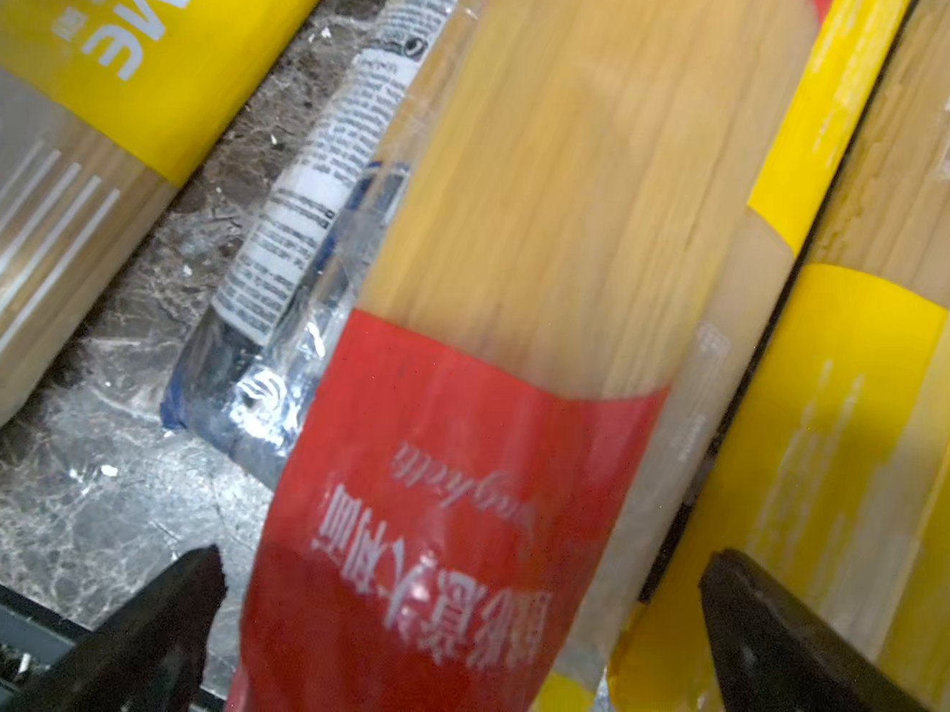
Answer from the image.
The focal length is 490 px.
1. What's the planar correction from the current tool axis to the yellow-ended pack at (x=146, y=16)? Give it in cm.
9.2cm left, 9.2cm up
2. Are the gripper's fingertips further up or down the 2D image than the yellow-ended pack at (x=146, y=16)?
down
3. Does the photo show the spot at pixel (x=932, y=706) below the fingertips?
yes
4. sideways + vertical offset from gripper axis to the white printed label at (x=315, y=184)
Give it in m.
0.038m left, 0.053m up
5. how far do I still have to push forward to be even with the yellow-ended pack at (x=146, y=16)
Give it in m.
0.104m
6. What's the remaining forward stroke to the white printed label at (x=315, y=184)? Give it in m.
0.069m
